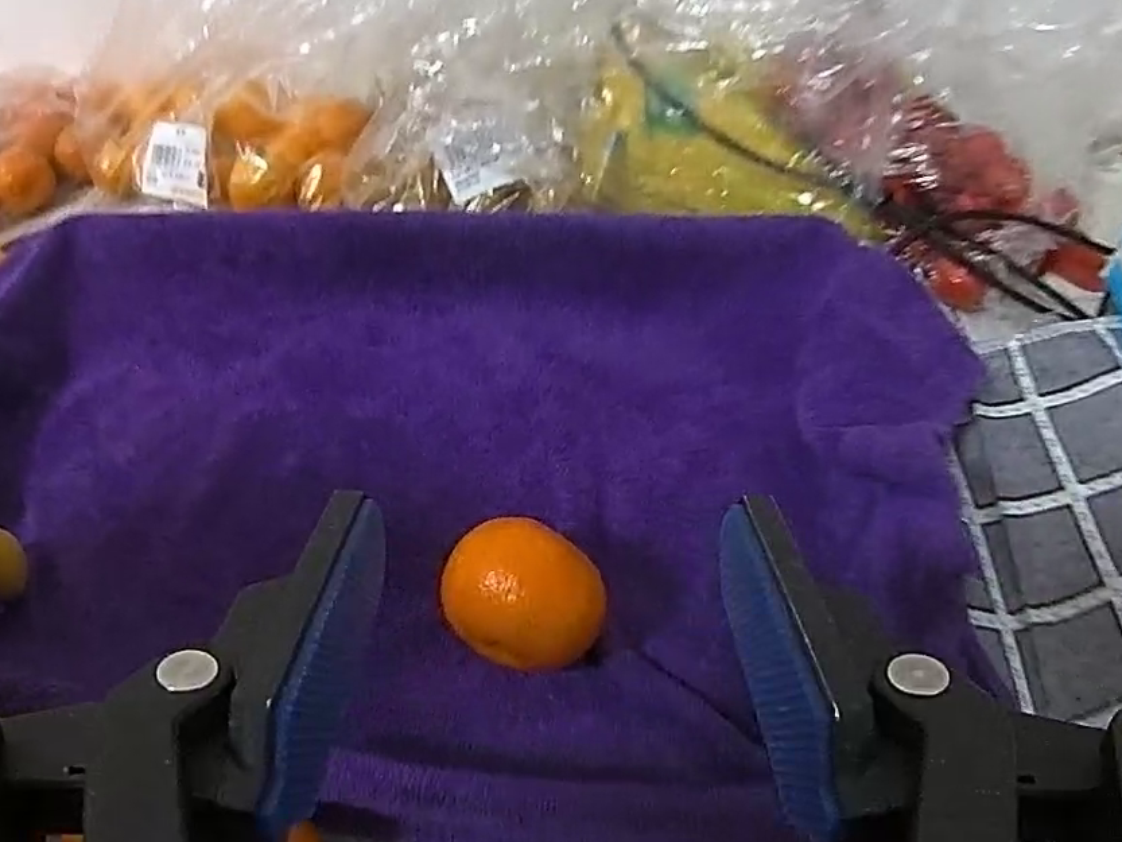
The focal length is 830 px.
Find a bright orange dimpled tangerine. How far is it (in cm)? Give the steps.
Pixel: (517, 586)
Endpoints: (453, 550), (593, 643)
Size in the image = √((593 - 453)² + (643 - 550)²) = 168 px
Physical size ≈ 4.2 cm
Depth = focal length × physical size / size in the image = 830 × 4.2 / 168 = 20.8 cm
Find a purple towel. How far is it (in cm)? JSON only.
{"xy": [150, 398], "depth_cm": 28.8}
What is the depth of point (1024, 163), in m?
0.32
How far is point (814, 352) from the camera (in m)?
0.26
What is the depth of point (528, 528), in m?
0.20
